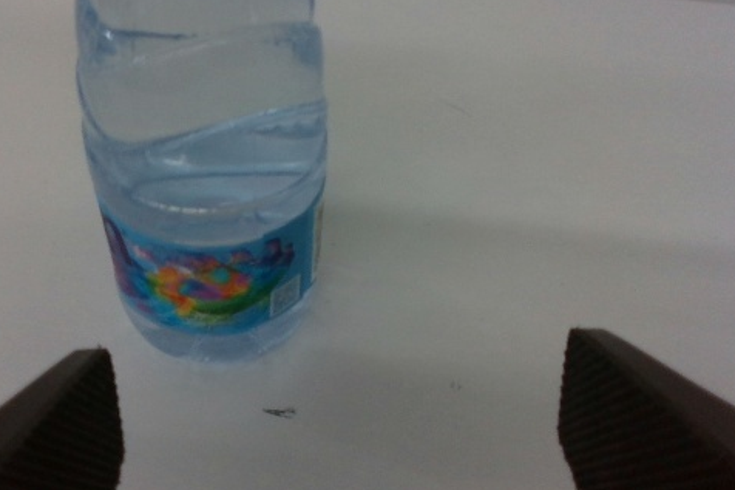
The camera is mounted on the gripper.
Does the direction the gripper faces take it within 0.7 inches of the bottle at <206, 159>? nope
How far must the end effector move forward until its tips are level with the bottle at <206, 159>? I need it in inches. about 2.5 inches
